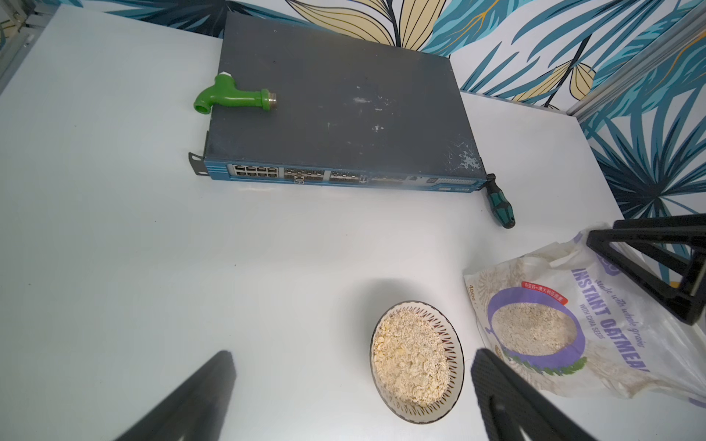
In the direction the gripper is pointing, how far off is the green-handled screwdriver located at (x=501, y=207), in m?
Looks like 0.338 m.
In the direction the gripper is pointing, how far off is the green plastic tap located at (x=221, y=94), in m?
Looks like 0.308 m.
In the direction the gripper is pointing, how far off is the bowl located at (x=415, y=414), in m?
Looks like 0.085 m.
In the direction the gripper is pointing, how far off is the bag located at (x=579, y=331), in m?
Looks like 0.117 m.
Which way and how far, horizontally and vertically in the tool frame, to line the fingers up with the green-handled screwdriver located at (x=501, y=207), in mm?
You'd move 265 mm right and 92 mm down.
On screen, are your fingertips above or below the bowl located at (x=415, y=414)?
The fingertips appear above the bowl located at (x=415, y=414) in the image.
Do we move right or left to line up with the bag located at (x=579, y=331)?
Easy: right.
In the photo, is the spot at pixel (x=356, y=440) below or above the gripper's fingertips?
In the photo, the spot at pixel (x=356, y=440) is below the gripper's fingertips.
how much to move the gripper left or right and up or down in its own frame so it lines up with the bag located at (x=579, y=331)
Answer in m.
The alignment correction needed for the bag located at (x=579, y=331) in the tool frame is 0.237 m right and 0.126 m down.
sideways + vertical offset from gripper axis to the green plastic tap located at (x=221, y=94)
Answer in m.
Move the gripper 0.176 m left and 0.079 m up.
